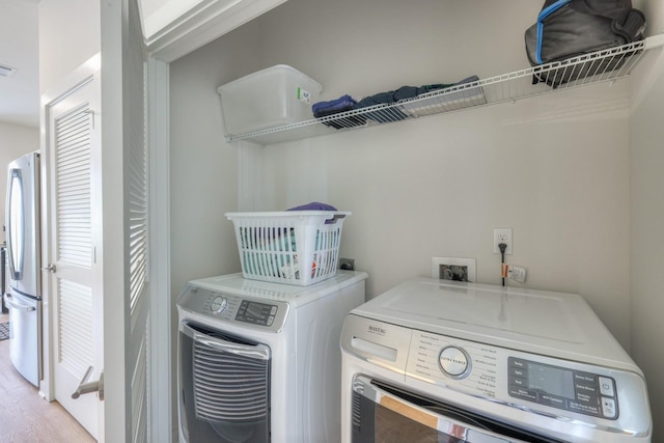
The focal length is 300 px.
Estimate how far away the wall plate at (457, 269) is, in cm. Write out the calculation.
Edge pixels: (431, 268), (476, 270)
Actual size: about 21.0 cm
Apparent size = sqrt((476 - 431)^2 + (270 - 268)^2) = 45 px
Depth = focal length * actual size / apparent size = 300 * 21.0 / 45 = 140.0 cm
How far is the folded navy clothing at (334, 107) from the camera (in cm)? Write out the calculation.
Edge pixels: (312, 112), (357, 101)
Actual size: about 22.0 cm
Apparent size = sqrt((357 - 312)^2 + (112 - 101)^2) = 46 px
Depth = focal length * actual size / apparent size = 300 * 22.0 / 46 = 143.5 cm
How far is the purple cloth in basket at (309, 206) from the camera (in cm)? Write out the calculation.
Edge pixels: (287, 209), (337, 209)
Actual size: about 23.7 cm
Apparent size = 337 - 287 = 50 px
Depth = focal length * actual size / apparent size = 300 * 23.7 / 50 = 142.2 cm
